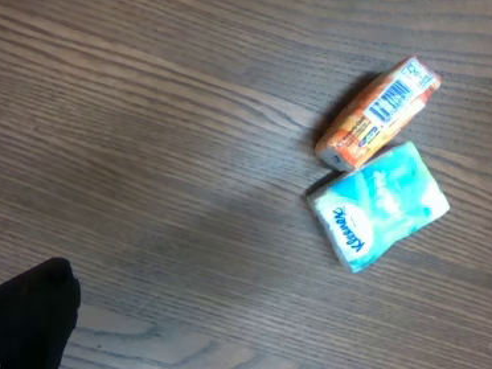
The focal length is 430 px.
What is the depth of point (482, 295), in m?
0.298
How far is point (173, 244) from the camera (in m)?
0.275
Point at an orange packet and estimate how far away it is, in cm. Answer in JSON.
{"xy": [377, 115], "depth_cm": 24.5}
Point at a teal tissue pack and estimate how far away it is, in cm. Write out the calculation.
Location: (382, 201)
Endpoints: (329, 236), (430, 176)
Apparent size = √((430 − 329)² + (236 − 176)²) = 117 px
True size ≈ 7.4 cm
Depth = focal length × true size / apparent size = 430 × 7.4 / 117 = 27.2 cm
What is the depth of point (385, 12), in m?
0.303
